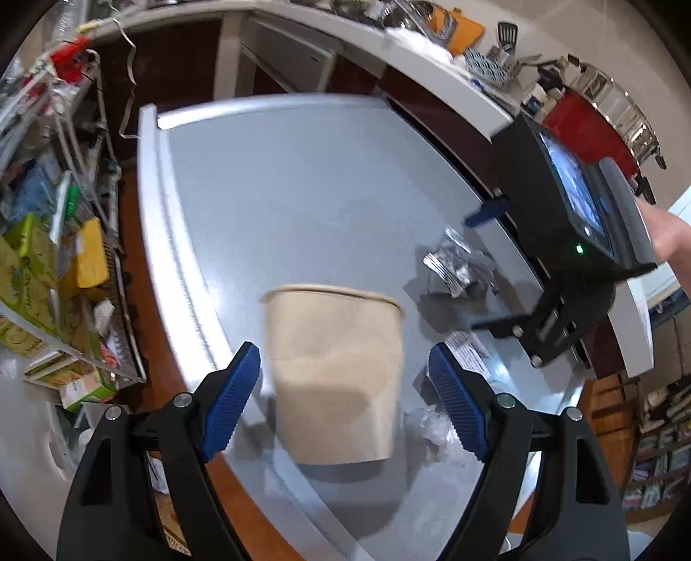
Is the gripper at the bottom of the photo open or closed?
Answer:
Open
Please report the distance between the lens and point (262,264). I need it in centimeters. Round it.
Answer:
18 cm.
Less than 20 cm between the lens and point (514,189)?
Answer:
Yes.
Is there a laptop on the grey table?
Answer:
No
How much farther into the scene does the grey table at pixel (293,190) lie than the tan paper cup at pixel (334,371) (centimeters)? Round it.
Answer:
9 cm.
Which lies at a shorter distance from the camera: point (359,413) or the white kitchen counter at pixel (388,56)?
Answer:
Point (359,413).
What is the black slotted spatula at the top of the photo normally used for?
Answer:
Turning or lifting food while cooking
